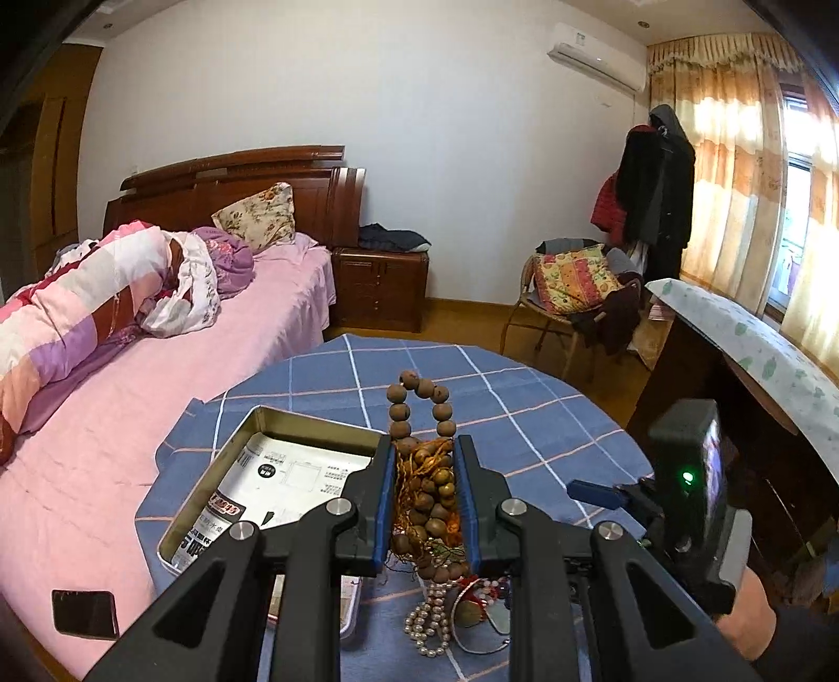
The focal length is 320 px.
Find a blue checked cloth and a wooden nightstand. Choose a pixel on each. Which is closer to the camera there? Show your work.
Blue checked cloth: at (534, 429), depth ≈ 40.0 cm
Wooden nightstand: at (380, 287), depth ≈ 176.4 cm
Depths: 40.0 < 176.4
Closer: blue checked cloth
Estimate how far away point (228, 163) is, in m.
1.445
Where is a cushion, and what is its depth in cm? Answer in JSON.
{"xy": [260, 219], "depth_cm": 143.5}
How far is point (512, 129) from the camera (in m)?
1.675
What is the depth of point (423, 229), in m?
2.016
